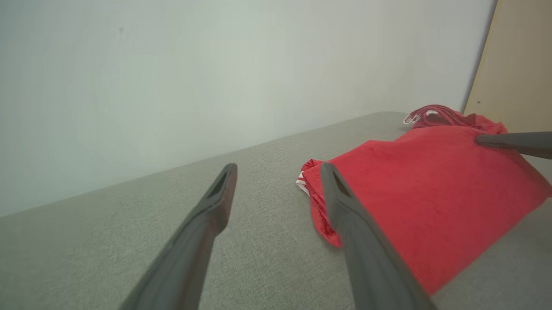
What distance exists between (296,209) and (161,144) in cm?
40.9

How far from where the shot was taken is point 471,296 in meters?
0.16

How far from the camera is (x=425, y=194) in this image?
0.21 meters

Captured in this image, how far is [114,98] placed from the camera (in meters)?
0.42

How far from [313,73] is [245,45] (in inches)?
8.64

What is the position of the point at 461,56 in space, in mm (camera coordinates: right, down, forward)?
(826, -473, 884)

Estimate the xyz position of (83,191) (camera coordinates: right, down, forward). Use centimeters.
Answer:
(-44.1, 6.7, 46.1)

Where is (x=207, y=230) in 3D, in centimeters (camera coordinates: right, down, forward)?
(-2.4, 2.4, 7.3)

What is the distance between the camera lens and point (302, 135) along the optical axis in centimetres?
44.2

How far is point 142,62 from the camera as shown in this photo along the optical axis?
0.42 meters

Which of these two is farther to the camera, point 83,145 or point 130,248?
point 83,145

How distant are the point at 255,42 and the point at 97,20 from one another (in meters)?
0.31

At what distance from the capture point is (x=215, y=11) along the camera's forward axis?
0.45 metres

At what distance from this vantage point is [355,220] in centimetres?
7.6

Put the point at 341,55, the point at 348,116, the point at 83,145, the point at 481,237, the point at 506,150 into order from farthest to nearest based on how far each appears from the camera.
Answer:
the point at 348,116 → the point at 341,55 → the point at 83,145 → the point at 506,150 → the point at 481,237

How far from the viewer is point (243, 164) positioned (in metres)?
0.34

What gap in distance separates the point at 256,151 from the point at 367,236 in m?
0.33

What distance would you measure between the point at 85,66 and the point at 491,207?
656mm

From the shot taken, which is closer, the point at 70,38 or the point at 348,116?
the point at 70,38

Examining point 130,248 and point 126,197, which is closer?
point 130,248

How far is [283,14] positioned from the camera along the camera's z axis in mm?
509

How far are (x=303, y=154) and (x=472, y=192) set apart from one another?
0.732 feet

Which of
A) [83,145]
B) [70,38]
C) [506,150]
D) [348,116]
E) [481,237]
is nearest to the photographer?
[481,237]
